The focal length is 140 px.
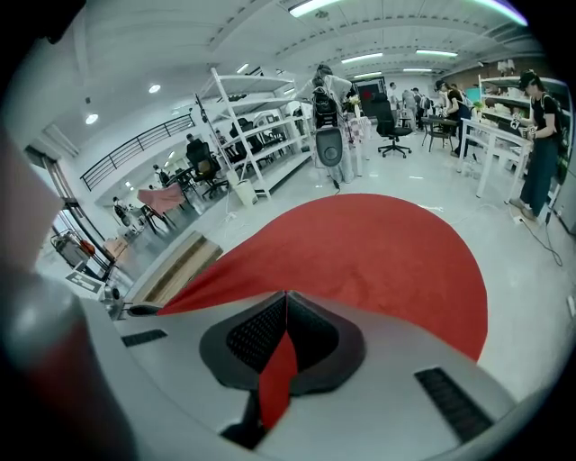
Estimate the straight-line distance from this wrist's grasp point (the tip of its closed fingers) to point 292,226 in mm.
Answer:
227

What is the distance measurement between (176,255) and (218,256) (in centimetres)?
55.7

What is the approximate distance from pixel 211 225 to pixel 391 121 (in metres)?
3.434

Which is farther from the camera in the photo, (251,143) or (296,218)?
(251,143)

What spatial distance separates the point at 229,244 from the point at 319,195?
1.219 meters

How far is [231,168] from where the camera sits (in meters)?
1.944

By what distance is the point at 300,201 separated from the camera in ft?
5.515

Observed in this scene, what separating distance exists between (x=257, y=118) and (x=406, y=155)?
2635 mm

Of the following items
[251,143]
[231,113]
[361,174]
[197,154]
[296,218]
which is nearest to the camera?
[296,218]

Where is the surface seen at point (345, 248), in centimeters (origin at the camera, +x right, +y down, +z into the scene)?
(10.2, 4.0, 23.3)

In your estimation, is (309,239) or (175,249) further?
(175,249)

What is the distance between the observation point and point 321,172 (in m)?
2.165

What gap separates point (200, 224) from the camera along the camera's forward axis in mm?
1714

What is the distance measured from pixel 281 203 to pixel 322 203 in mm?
1452

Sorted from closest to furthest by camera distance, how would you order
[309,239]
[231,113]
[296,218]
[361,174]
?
[309,239] → [296,218] → [231,113] → [361,174]

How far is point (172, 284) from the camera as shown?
1.102m

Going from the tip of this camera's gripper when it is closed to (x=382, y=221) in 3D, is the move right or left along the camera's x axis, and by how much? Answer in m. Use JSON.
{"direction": "right", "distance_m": 0.197}

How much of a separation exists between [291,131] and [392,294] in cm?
359.7

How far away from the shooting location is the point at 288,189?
2.052m

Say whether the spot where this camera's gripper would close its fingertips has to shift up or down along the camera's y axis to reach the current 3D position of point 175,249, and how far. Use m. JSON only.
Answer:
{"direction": "down", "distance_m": 0.239}

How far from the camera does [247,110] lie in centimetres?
176.3

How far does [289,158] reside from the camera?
293.4 cm

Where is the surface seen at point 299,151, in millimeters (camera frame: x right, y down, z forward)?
(261, -1874, 3127)

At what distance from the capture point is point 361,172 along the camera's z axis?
1.666 m

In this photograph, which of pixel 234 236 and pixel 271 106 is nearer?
pixel 234 236

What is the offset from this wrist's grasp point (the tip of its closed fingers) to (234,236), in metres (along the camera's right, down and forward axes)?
(-0.643, 0.059, 1.455)

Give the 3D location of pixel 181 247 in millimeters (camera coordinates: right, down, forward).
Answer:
(-1335, 251, 1426)
